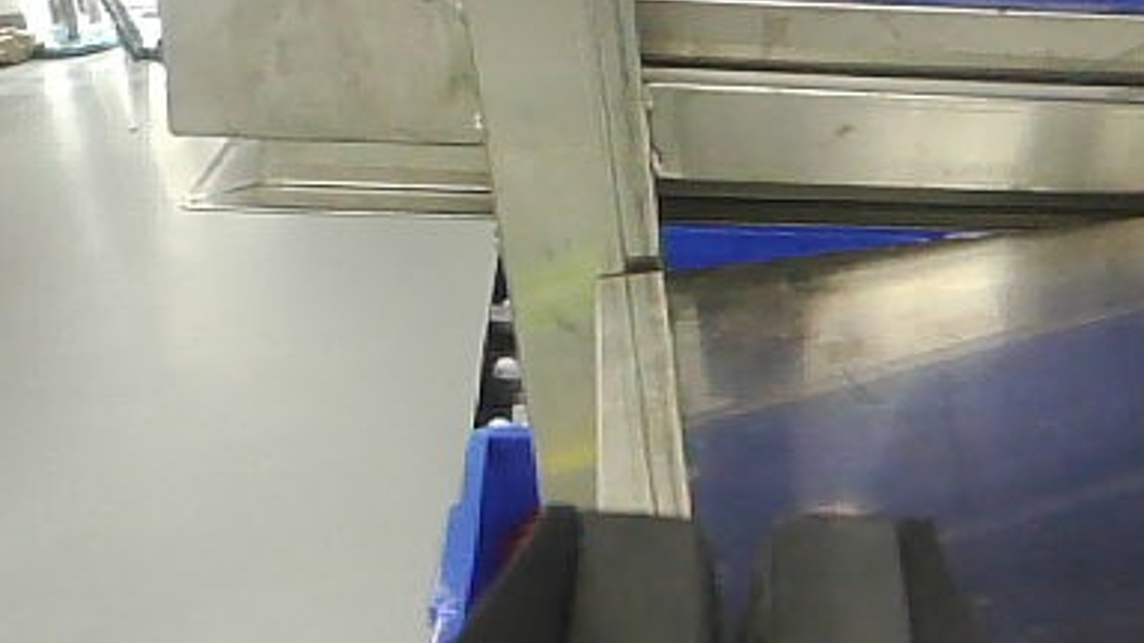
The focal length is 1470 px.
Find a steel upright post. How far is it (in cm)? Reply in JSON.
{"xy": [549, 34], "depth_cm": 54.5}
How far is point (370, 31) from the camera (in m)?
0.587
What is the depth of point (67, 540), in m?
1.829
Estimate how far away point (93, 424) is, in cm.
212.8
